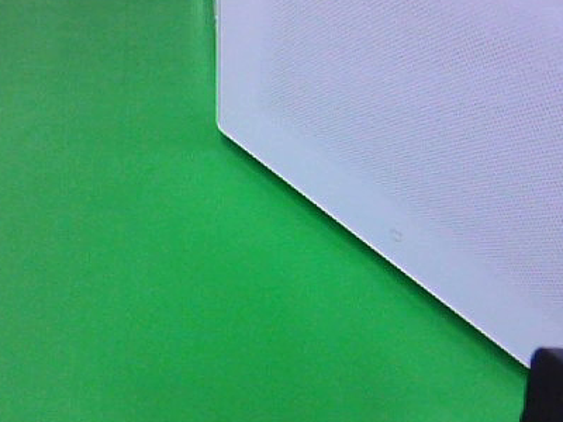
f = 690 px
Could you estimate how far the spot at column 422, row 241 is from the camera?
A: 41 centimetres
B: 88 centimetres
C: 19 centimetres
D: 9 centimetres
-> A: 41 centimetres
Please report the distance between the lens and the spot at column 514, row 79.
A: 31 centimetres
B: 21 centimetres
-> A: 31 centimetres
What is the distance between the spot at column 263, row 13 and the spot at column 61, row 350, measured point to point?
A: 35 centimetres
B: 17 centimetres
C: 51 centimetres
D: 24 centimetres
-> D: 24 centimetres
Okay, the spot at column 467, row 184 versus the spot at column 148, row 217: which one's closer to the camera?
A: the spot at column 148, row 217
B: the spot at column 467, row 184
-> B: the spot at column 467, row 184
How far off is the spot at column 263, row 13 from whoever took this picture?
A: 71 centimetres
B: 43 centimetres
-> B: 43 centimetres
